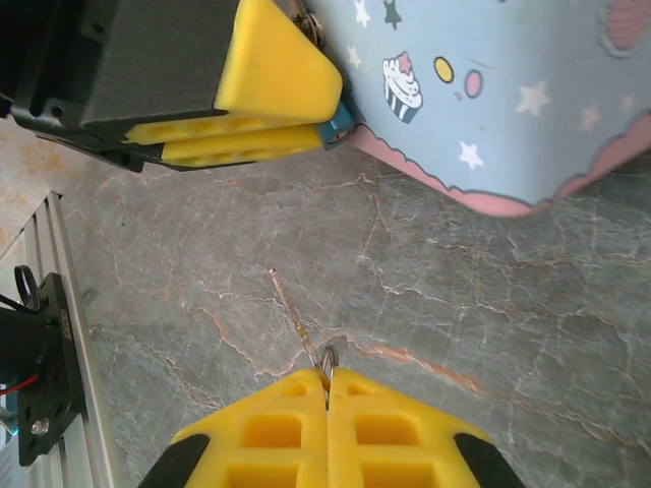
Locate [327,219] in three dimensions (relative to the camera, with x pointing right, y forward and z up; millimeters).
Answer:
(-2, 242, 13)

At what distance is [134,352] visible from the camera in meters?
0.299

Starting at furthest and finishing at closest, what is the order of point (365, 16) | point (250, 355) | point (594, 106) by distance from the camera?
point (250, 355) > point (365, 16) > point (594, 106)

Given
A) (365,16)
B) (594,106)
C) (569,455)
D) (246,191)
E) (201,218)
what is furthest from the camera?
(201,218)

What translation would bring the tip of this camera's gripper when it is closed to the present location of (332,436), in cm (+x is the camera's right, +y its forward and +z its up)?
(0.0, -3.0, 0.4)

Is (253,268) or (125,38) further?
(253,268)

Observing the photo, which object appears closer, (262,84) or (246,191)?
(262,84)

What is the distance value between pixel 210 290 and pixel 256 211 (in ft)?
0.209

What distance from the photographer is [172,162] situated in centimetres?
14.9

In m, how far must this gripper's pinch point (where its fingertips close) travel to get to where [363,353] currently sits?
0.101

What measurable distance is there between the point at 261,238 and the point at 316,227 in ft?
0.150

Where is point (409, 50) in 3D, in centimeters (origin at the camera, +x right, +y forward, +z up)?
(2.0, 9.8, 4.7)

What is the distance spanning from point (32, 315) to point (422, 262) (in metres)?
0.367

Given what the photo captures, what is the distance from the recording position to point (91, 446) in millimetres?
282

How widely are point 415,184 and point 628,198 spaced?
9.4 centimetres

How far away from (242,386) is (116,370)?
0.457 ft

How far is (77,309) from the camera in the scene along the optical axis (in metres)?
0.382

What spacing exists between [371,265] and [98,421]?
0.240 metres

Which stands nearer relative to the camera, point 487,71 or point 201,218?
point 487,71

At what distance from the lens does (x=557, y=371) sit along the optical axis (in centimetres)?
14.3

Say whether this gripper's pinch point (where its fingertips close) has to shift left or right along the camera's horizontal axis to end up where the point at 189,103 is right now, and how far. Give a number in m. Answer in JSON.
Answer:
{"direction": "left", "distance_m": 0.037}

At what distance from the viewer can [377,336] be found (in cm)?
19.0

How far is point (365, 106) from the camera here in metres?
0.128

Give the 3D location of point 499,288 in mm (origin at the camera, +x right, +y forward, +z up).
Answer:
(72, 167, -20)

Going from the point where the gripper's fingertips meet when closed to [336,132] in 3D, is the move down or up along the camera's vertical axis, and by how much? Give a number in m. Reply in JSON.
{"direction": "up", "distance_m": 0.071}

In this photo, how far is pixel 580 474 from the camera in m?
0.129

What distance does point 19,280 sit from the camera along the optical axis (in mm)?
450
